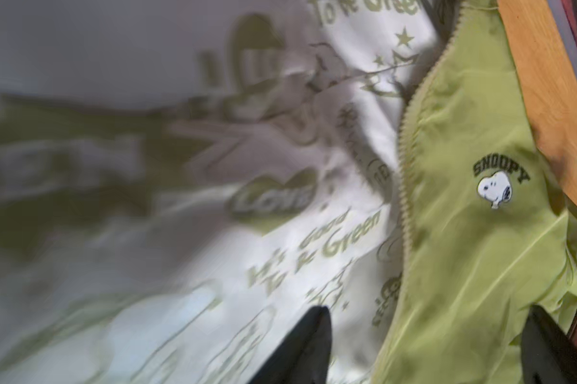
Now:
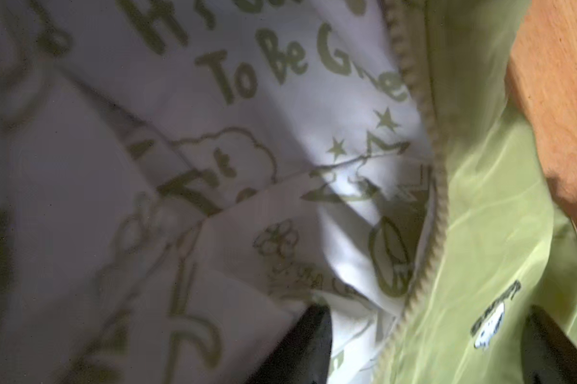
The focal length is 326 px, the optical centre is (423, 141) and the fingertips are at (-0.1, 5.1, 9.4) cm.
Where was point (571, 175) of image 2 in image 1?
[544, 134]
